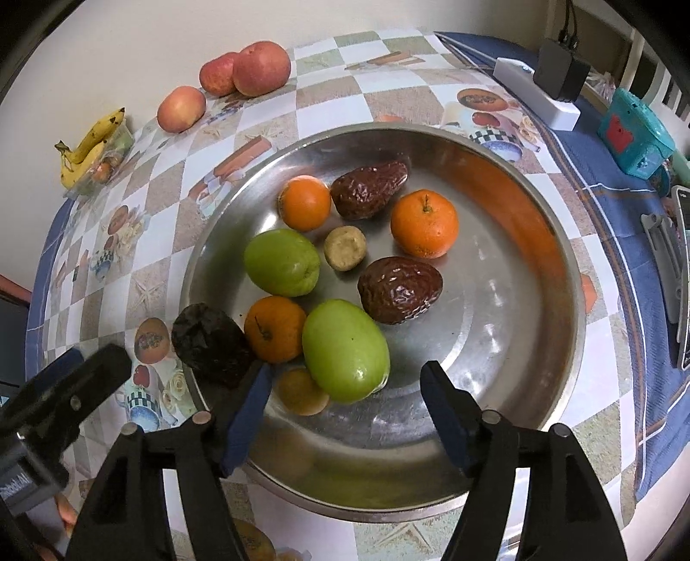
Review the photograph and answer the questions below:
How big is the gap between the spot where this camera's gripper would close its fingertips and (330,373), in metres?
0.018

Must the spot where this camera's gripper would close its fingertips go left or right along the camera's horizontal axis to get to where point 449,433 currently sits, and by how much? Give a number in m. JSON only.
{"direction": "right", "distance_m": 0.035}

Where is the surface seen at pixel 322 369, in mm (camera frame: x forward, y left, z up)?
(116, 9, -32)

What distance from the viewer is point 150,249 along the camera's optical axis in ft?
0.698

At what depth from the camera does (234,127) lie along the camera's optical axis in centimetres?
23.0

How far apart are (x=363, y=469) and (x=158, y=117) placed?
0.449m

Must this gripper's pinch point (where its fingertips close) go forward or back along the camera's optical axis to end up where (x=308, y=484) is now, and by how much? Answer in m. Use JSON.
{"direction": "back", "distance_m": 0.020}

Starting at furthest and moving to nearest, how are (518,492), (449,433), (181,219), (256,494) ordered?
(181,219) > (256,494) > (518,492) > (449,433)

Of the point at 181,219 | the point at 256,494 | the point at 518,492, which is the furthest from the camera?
the point at 181,219

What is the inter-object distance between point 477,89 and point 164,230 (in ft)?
1.141

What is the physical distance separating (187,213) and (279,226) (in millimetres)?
110

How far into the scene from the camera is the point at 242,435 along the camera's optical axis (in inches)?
2.98

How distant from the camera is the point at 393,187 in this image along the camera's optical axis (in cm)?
15.9

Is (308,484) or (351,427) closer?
(308,484)

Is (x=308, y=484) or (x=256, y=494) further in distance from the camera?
(x=256, y=494)

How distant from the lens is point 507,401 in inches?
4.68

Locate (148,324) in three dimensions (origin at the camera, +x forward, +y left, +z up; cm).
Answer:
(18.7, 17.2, -2.4)

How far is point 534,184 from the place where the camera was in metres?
0.155

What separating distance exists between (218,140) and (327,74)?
0.159 metres

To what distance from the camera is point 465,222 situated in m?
0.157

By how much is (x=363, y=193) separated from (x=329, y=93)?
16.3cm

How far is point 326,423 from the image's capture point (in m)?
0.140

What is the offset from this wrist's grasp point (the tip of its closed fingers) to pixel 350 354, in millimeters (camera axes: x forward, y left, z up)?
(-17, -2, 12)

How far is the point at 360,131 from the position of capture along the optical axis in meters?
0.158

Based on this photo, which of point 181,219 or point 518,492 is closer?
point 518,492

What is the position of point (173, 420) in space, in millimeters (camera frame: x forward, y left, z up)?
(157, 131, -96)
